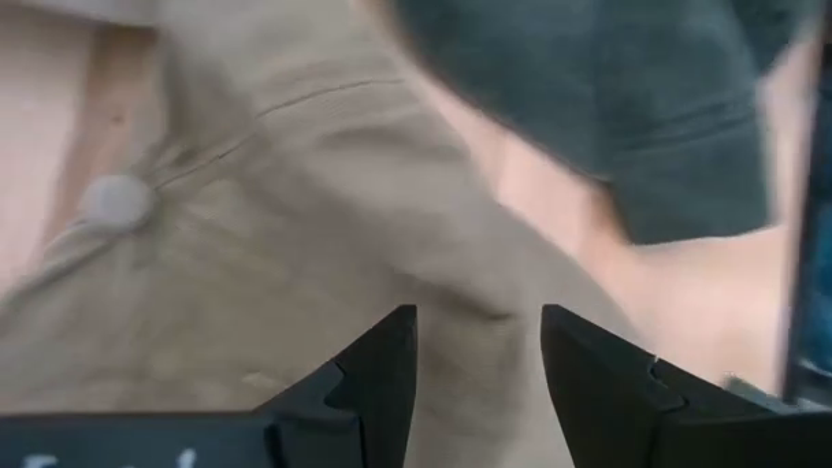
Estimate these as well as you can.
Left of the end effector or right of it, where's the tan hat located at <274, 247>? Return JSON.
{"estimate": "left"}

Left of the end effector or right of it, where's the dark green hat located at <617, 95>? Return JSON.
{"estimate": "right"}

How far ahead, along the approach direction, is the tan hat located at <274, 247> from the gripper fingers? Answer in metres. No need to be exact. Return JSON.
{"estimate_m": 0.04}

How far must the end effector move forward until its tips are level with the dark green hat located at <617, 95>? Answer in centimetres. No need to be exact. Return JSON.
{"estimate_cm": 12}

